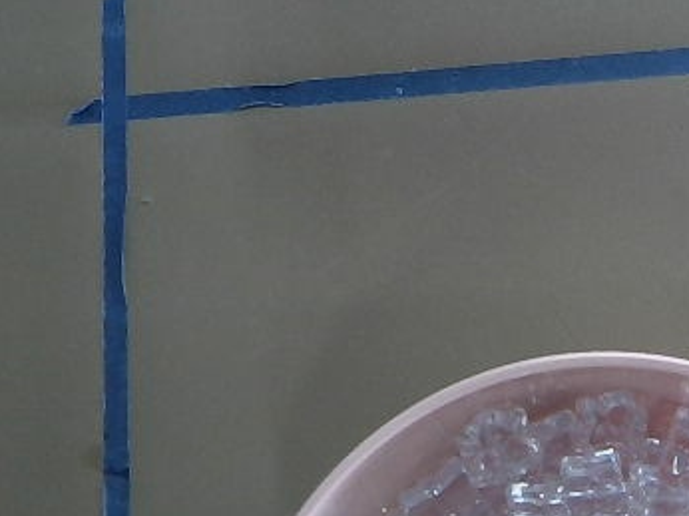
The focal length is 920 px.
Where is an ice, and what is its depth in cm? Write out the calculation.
Location: (496, 447)
Edge pixels: (463, 461), (527, 433)
Span in the image = √((527 - 463)² + (461 - 433)²) = 70 px
Actual span ≈ 2.2 cm
Distance from the camera = focal length × actual span / span in the image = 920 × 2.2 / 70 = 28.9 cm
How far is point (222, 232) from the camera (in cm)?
35.7
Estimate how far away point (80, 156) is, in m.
0.366
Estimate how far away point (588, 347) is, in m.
0.338
